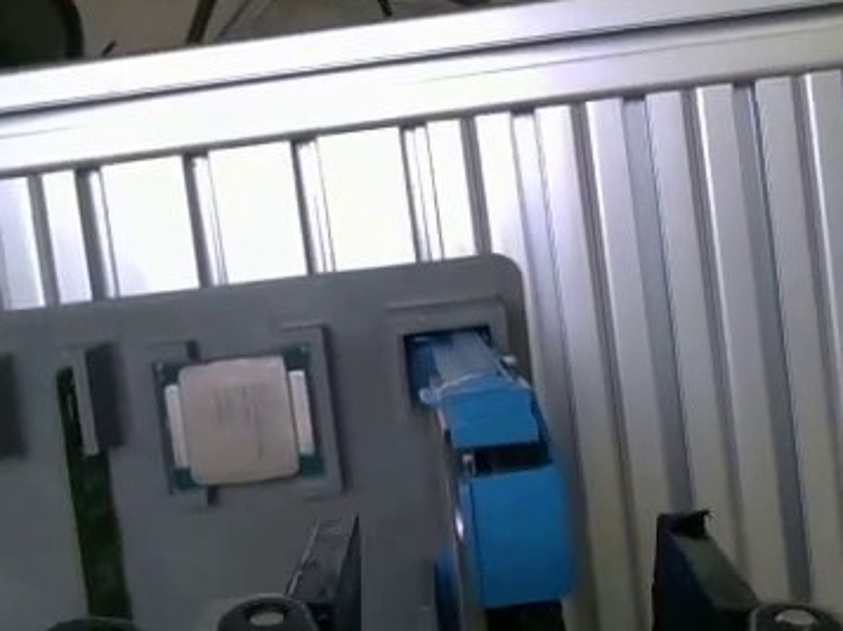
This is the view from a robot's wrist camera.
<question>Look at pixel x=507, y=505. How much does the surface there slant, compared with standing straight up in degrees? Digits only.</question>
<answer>86</answer>
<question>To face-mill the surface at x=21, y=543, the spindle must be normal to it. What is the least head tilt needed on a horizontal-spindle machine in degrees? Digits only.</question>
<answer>85</answer>
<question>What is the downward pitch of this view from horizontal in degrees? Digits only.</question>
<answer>85</answer>
